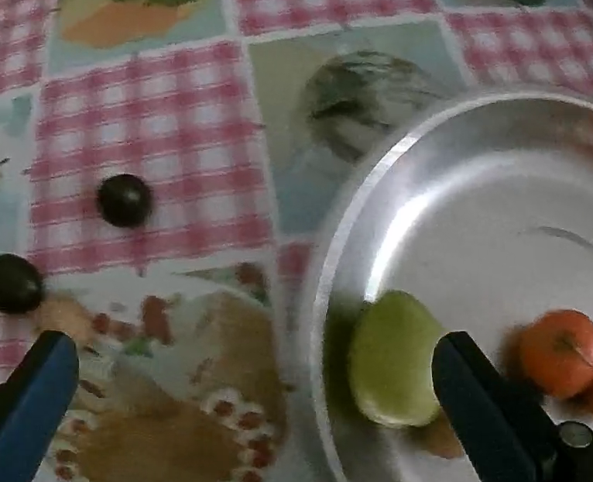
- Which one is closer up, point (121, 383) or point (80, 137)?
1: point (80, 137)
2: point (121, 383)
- 2
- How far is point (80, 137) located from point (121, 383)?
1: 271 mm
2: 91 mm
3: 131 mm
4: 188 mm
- 3
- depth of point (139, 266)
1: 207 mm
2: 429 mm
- 1
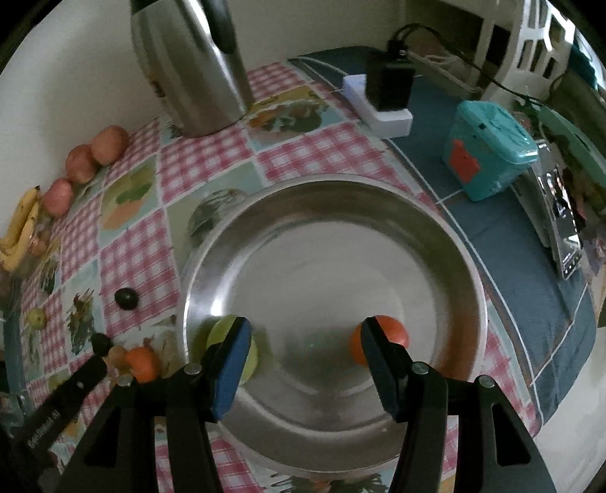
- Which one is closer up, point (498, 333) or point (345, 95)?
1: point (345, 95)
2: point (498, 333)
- 2
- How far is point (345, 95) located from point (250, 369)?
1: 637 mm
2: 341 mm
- 2
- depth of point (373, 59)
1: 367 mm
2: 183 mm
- 2
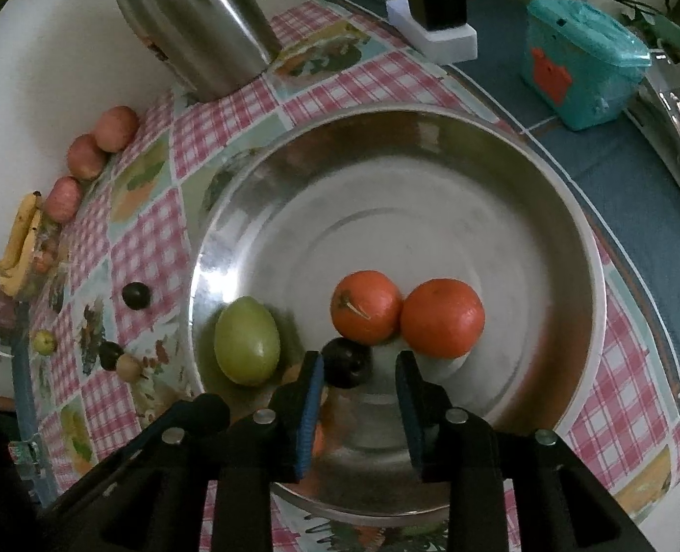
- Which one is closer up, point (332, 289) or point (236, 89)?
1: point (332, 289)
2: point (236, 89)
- 1
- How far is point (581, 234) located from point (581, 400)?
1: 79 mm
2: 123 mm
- 1
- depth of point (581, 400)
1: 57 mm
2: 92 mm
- 2
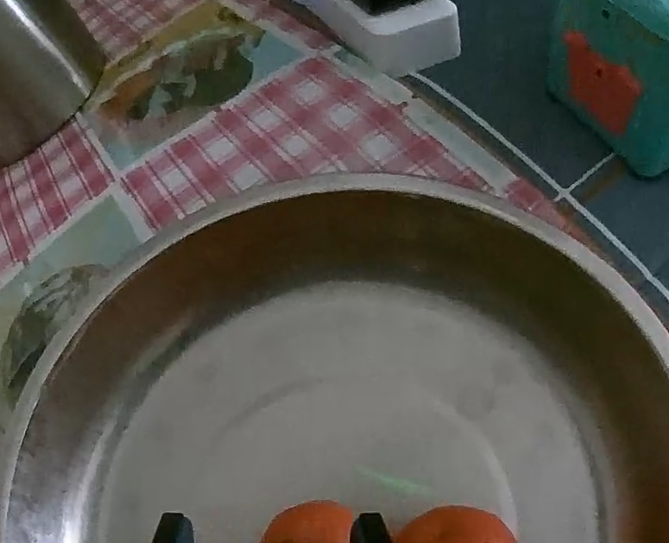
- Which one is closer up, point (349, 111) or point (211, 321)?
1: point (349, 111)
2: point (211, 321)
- 2
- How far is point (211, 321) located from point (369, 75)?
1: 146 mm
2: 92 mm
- 1
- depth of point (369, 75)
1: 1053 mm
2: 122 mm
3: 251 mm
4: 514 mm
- 3
